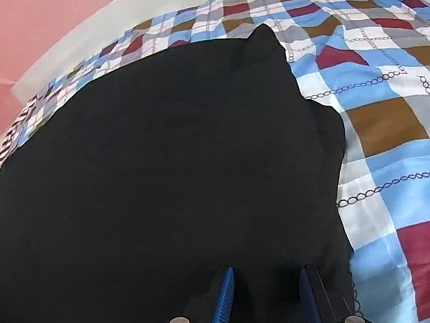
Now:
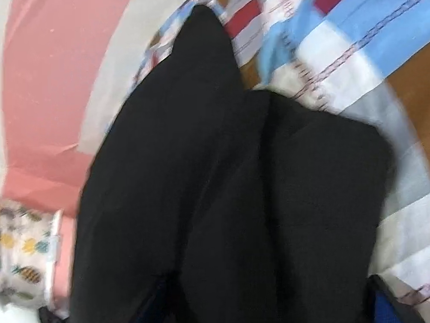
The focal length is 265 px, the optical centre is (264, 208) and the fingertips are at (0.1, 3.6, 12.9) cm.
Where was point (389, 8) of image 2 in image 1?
[360, 80]
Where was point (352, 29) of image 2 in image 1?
[334, 82]
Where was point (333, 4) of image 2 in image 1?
[327, 66]
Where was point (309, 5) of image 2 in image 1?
[310, 59]
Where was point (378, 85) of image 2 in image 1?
[342, 111]
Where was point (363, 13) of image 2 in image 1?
[344, 77]
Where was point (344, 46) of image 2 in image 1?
[325, 89]
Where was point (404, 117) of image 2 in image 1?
[353, 127]
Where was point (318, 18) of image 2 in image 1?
[315, 69]
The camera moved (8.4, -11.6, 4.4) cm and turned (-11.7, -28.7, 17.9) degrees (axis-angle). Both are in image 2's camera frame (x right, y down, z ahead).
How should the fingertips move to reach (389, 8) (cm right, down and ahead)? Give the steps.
In image 1: (360, 80)
Lens distortion: noticeable, but triangulation still works here
Without the rotation = (360, 80) rotated by (11.7, 28.7, -17.9) degrees = (509, -135)
Parallax in y = -135 - 8 = -143 px
Pixels from centre = -135 - 208 = -343 px
Depth = (focal length × move down - pixels from centre × move ahead) / parallax = (265 × (-11.6) - (-343) × 4.4) / (-143) = (-3074 - (-1509.2)) / (-143) = -1564.8 / (-143) = 10.9 cm
Right of the camera ≈ 7.3 cm
Down from the camera ≈ -11.7 cm
From the fingertips = (right, down, depth) - fingertips = (7.3, -11.7, 10.9) - (0.1, 3.6, 12.9) = (7.2, -15.3, -2.0) cm
Between the fingers? no
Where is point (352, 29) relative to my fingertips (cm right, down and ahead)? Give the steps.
In image 1: (334, 82)
Lens distortion: noticeable, but triangulation still works here
Without the rotation = (334, 82) rotated by (11.7, 28.7, -17.9) degrees = (459, -98)
Parallax in y = -98 - 29 = -127 px
Pixels from centre = -98 - 208 = -306 px
Depth = (focal length × move down - pixels from centre × move ahead) / parallax = (265 × (-11.6) - (-306) × 4.4) / (-127) = (-3074 - (-1346.4)) / (-127) = -1727.6 / (-127) = 13.6 cm
Right of the camera ≈ 5.7 cm
Down from the camera ≈ -11.6 cm
From the fingertips = (right, down, depth) - fingertips = (5.7, -11.6, 13.6) - (0.1, 3.6, 12.9) = (5.6, -15.2, 0.7) cm
Between the fingers? no
